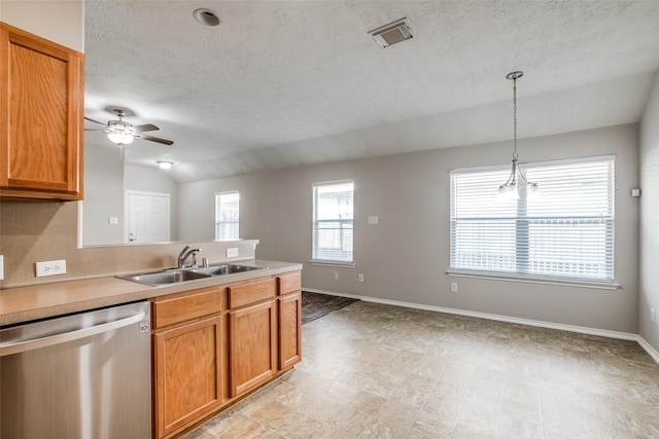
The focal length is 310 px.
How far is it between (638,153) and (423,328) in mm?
3233

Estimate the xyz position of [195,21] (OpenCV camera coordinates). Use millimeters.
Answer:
(-987, -1459, 2240)

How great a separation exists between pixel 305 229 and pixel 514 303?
12.3ft

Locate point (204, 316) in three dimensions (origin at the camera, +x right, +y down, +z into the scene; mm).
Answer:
(-823, 636, 2006)

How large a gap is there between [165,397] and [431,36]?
312 centimetres

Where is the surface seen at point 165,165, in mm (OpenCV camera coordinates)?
(-3287, -1092, 6105)

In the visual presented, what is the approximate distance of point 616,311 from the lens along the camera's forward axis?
362 centimetres

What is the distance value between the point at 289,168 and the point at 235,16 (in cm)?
427

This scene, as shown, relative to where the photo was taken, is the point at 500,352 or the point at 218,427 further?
the point at 500,352

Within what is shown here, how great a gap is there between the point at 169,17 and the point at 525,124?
13.5 ft

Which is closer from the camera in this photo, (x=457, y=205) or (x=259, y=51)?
(x=259, y=51)

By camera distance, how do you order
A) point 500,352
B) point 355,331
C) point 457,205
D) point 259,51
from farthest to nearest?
point 457,205 > point 355,331 > point 500,352 > point 259,51

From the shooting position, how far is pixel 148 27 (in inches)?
91.4

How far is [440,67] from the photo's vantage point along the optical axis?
290 cm

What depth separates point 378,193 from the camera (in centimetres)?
533

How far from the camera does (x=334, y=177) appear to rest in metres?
5.84

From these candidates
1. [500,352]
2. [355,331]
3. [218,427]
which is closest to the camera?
[218,427]

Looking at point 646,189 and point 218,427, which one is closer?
point 218,427

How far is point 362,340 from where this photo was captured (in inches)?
139

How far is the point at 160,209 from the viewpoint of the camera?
8.20 meters

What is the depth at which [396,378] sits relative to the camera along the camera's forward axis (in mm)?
2670

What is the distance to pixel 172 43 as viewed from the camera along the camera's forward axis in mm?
2535

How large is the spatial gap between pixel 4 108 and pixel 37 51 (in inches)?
14.2
